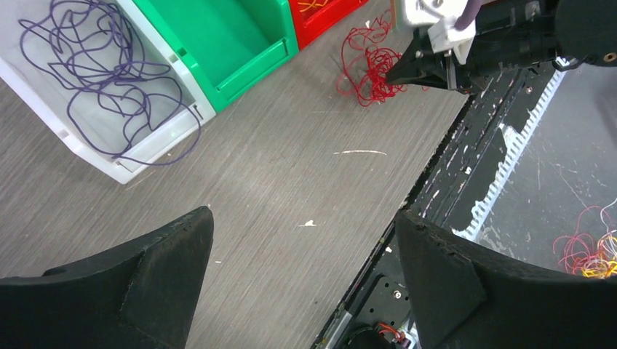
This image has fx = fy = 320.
Find the left/right offset of the red plastic bin at pixel (316, 17) relative to the tips of the gripper. Answer in m. Positive means right.
=> +0.011
Is the green bin at pixel (230, 36) to the gripper's left or to its right?
=> left
If the gripper moves 0.56 m in the direction it points, is it still short of the red plastic bin at pixel (316, 17), or not?
=> No
Quick one: fingertip distance to the white bin at pixel (35, 85) (m)?
=> 0.284
Determine the axial distance between the fingertips and the green bin at pixel (230, 36). Answer in m.
=> 0.283
